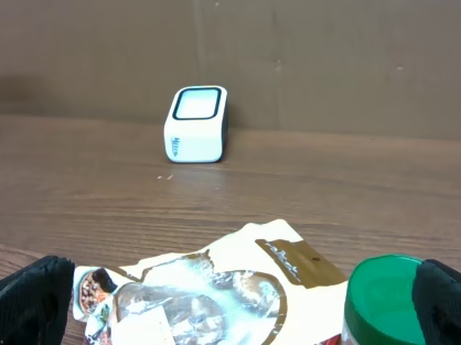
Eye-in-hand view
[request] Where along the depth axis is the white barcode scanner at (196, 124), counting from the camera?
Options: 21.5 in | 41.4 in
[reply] 21.5 in
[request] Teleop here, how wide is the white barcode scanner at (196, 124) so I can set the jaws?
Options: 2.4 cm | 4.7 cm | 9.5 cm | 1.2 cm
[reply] 9.5 cm
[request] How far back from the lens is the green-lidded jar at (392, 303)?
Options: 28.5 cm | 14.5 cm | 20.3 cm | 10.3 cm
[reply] 20.3 cm
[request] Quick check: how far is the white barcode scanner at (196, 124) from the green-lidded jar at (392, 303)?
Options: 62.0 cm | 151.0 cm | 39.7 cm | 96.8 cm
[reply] 39.7 cm
